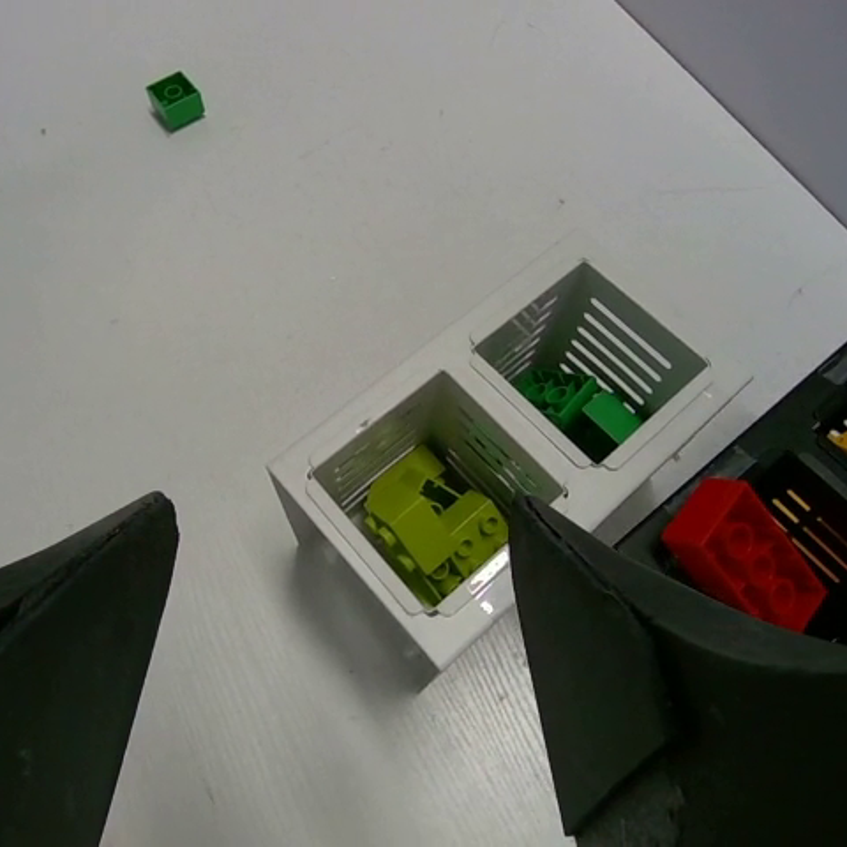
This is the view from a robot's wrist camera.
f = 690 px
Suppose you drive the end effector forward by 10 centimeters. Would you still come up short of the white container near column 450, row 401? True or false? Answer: True
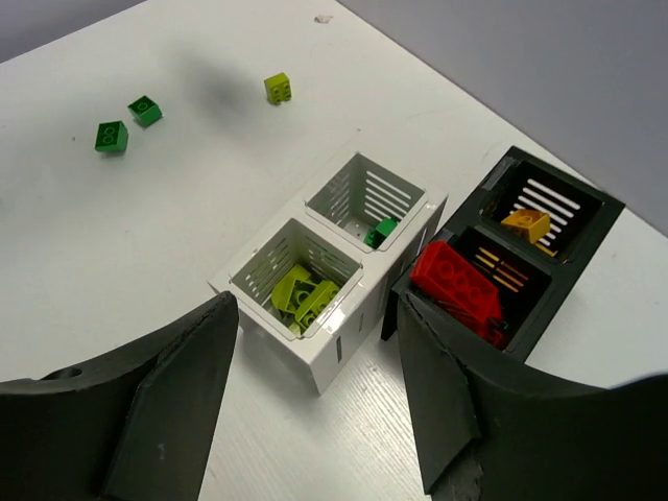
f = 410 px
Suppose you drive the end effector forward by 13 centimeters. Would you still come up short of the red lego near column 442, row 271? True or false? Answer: False
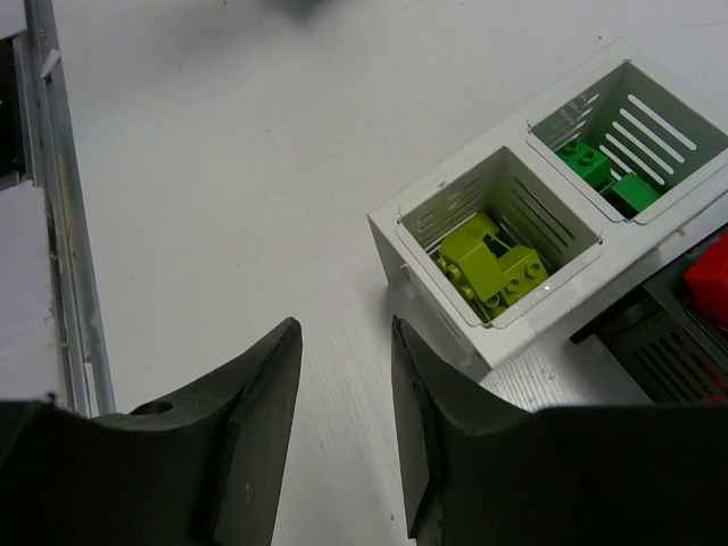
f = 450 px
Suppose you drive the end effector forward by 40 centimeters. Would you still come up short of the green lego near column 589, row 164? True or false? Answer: False
